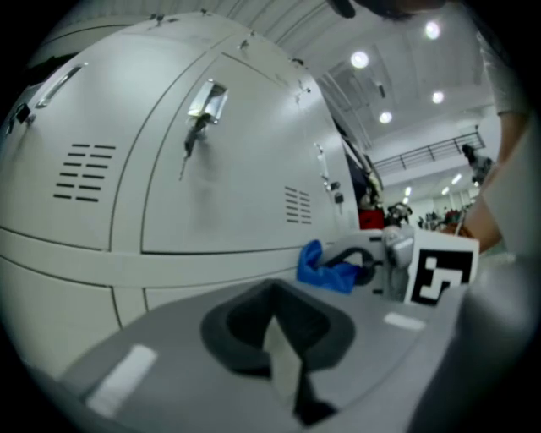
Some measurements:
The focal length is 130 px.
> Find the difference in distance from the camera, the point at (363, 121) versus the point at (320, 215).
3633 mm more distance.
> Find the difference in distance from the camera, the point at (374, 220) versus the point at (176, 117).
776 mm more distance.
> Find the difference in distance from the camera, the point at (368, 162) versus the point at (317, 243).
1101 mm more distance.
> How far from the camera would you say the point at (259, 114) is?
Roughly 203 mm.
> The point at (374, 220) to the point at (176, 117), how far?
About 1247 mm, straight-line.
